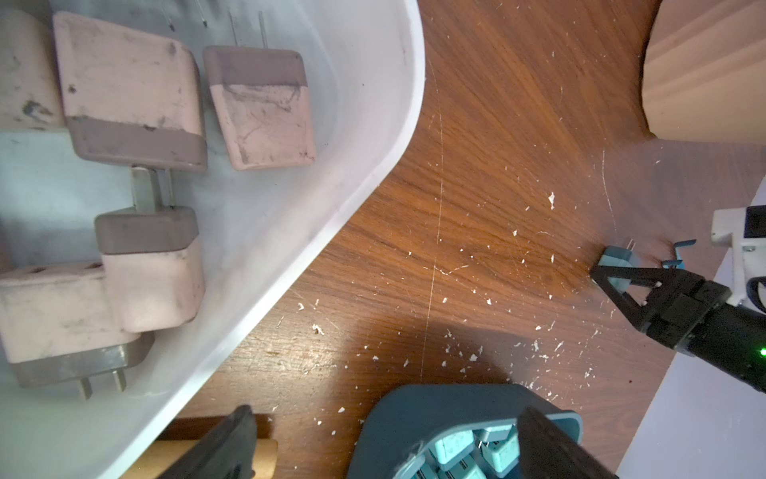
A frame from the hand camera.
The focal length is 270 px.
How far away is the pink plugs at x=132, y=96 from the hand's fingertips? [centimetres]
about 14.1 cm
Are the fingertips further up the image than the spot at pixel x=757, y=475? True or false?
true
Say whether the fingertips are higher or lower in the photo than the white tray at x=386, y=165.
lower
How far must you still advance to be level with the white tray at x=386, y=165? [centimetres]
about 5.6 cm
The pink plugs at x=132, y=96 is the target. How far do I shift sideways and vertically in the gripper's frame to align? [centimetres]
left 9.4 cm and up 9.1 cm
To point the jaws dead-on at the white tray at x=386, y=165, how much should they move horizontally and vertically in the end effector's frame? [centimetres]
right 0.1 cm and up 6.7 cm
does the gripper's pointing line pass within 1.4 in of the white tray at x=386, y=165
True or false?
false
